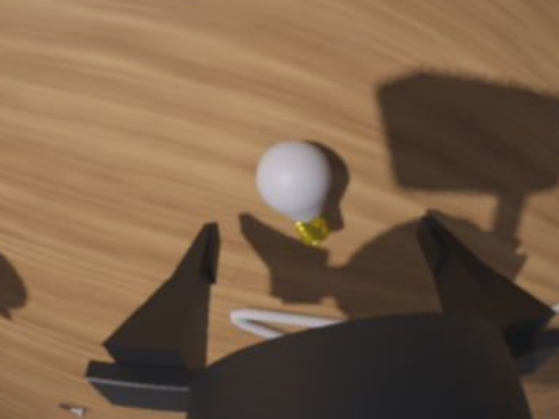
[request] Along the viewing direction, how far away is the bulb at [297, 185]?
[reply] Roughly 10.5 cm.
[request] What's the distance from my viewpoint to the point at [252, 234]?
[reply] Roughly 14.8 cm.
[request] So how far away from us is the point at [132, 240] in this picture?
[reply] Roughly 15.1 cm.
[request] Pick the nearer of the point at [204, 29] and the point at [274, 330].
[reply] The point at [204, 29].
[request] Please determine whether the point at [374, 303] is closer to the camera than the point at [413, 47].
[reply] No.
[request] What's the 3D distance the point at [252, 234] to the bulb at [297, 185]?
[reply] Roughly 5.0 cm.
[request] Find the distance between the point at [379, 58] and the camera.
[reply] Roughly 10.4 cm.
